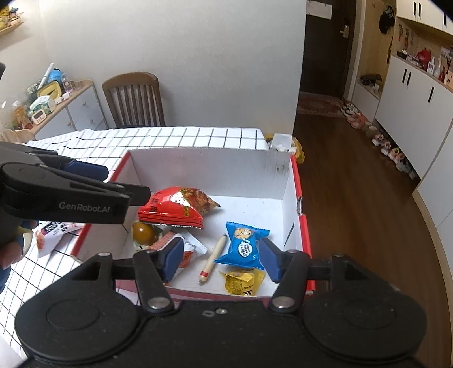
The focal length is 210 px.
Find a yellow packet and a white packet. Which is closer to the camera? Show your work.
Yellow packet: pixel (242, 283), depth ≈ 23.8 cm
White packet: pixel (54, 233), depth ≈ 28.9 cm
Compare the depths: 23.8 < 28.9
Answer: yellow packet
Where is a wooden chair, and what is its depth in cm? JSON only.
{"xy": [133, 99], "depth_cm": 108.9}
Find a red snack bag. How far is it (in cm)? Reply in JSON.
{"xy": [173, 209], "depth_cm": 28.6}
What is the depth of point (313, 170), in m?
1.452
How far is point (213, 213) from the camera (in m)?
0.352
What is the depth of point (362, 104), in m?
1.921
